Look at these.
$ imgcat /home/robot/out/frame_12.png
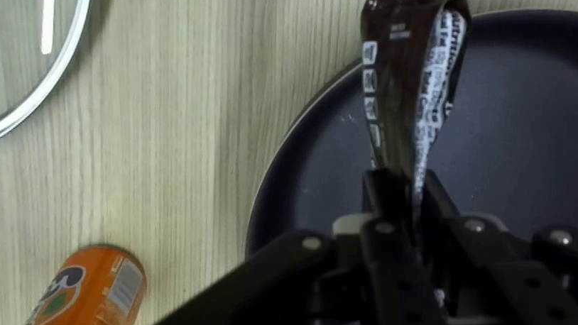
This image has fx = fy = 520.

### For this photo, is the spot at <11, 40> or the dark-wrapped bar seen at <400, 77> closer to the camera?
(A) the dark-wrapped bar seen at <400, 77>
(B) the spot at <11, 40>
(A)

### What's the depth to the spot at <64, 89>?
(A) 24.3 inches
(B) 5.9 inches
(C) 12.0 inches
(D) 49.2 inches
(C)

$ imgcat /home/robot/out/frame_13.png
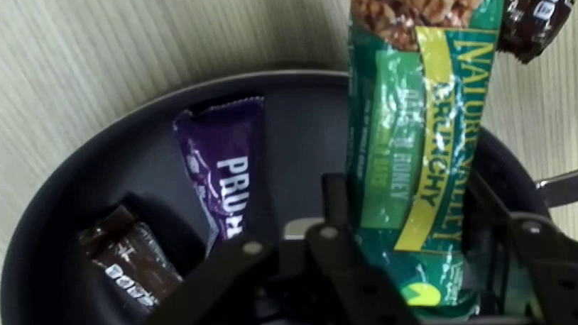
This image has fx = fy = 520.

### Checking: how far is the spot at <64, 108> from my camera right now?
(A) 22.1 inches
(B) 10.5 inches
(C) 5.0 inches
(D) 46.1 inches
(B)

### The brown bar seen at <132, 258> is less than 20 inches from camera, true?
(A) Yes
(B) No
(A)

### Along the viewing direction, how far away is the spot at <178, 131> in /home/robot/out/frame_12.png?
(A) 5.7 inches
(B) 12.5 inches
(B)

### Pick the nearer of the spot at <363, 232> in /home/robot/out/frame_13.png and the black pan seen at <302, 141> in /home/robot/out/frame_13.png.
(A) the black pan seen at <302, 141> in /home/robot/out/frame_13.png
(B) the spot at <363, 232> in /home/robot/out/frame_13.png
(B)

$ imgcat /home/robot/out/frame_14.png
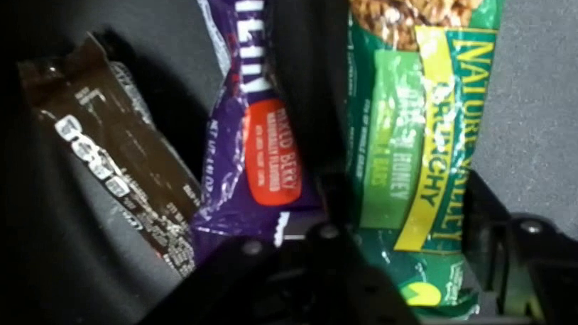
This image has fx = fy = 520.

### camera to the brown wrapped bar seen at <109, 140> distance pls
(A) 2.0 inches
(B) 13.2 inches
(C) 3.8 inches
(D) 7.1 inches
(D)

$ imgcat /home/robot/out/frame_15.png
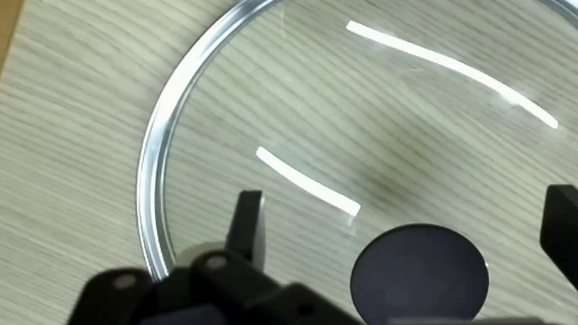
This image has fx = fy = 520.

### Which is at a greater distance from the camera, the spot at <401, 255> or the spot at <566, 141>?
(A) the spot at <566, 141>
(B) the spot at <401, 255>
(A)

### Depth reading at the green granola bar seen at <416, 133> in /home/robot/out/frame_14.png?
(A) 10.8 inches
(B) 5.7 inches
(B)

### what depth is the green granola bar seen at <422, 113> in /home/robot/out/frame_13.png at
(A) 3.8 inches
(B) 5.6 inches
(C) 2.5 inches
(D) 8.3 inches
(B)

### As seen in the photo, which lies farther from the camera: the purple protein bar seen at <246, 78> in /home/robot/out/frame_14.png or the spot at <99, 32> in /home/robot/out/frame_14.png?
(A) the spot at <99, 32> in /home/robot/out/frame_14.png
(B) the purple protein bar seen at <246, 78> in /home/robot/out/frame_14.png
(A)

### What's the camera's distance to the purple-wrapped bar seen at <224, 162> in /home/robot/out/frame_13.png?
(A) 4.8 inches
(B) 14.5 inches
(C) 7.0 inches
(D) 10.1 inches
(D)

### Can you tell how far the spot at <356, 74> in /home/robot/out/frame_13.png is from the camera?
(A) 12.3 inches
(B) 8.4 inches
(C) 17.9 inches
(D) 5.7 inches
(D)

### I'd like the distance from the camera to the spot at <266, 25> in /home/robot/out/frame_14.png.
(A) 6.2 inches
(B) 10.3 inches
(A)

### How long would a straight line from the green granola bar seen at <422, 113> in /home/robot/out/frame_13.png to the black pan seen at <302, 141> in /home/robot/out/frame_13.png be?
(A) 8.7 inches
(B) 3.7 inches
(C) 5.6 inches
(C)

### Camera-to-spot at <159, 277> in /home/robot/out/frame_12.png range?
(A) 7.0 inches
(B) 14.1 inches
(B)

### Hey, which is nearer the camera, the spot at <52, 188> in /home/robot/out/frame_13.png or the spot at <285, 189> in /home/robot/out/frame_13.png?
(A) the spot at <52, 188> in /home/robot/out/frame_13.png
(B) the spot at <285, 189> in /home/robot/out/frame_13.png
(A)

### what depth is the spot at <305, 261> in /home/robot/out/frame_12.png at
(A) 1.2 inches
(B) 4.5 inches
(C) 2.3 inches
(B)

